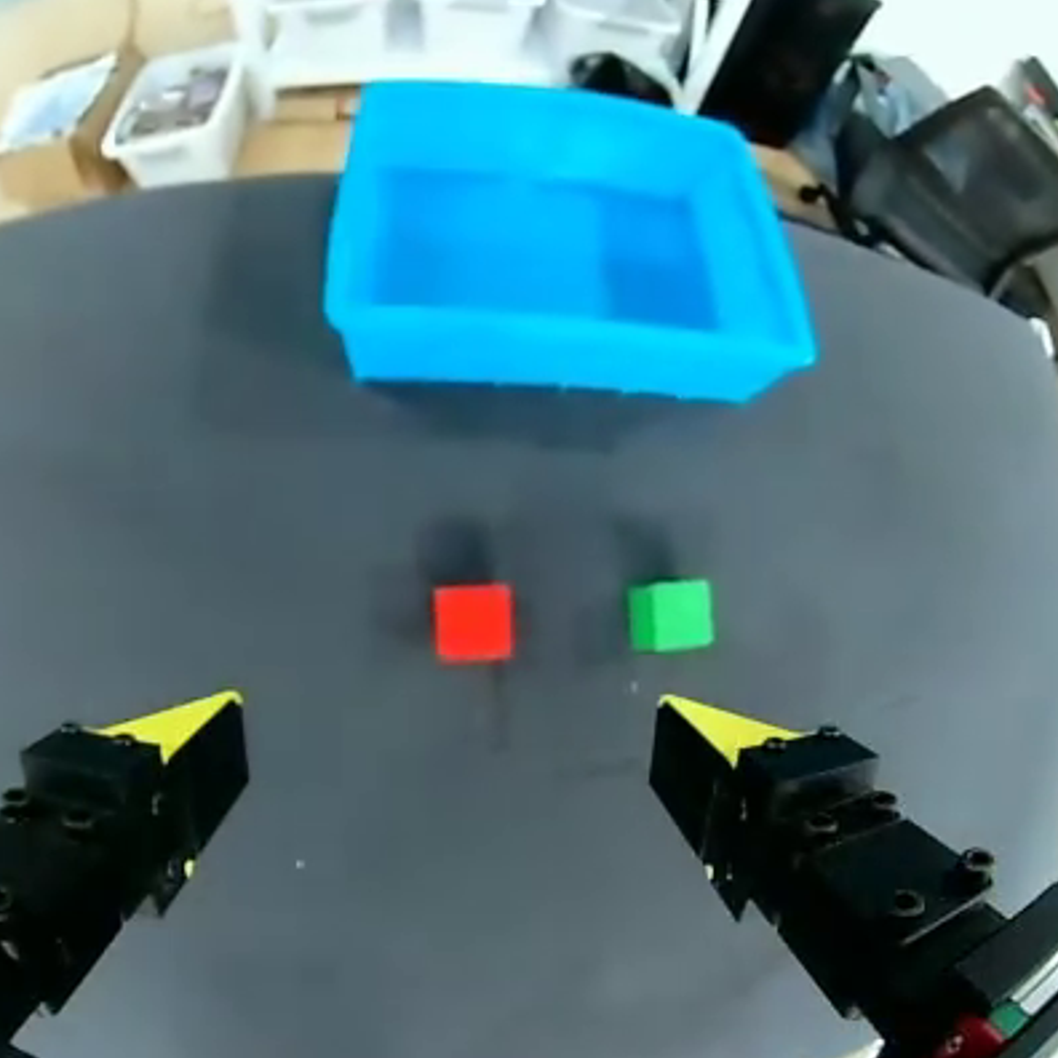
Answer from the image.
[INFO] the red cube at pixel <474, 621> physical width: 1.3 inches
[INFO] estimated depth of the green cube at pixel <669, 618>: 9.3 inches
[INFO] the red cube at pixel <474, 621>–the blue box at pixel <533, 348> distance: 4.8 inches
